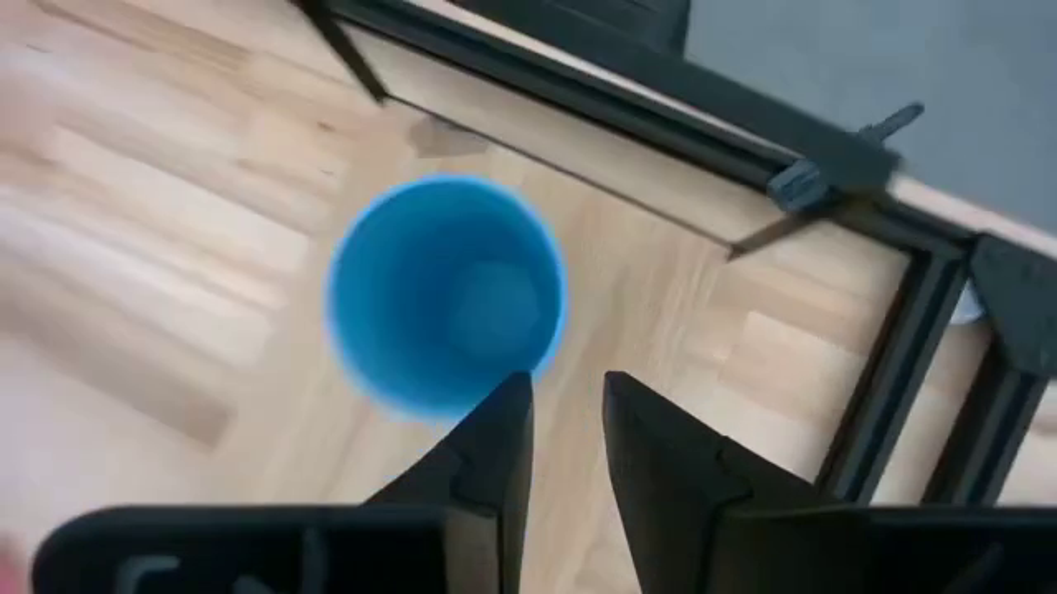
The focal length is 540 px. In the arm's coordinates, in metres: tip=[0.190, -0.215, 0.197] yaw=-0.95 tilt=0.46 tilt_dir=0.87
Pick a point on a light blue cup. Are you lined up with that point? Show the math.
Light blue cup: pixel (446, 291)
Going straight down, the gripper lands at: (587, 366)
Error right in the image: about -0.070 m
Error up in the image: about 0.038 m
Image right, in the arm's axes = (cos(yaw), sin(yaw)) = (cos(-0.95), sin(-0.95)) = (0.582, -0.813)
Image up, in the arm's axes = (-sin(yaw), cos(yaw)) = (0.813, 0.582)
Move = error right * image right + error up * image up = -0.070 * (0.582, -0.813) + 0.038 * (0.813, 0.582) = (-0.010, 0.079) m
Goal = tip + move = (0.190, -0.215) + (-0.010, 0.079) = (0.180, -0.136) m
Distance to move = sqrt((-0.010)^2 + 0.079^2) = 0.080 m
Lined up (within 0.02 m)? 0.080 >= 0.02, so no
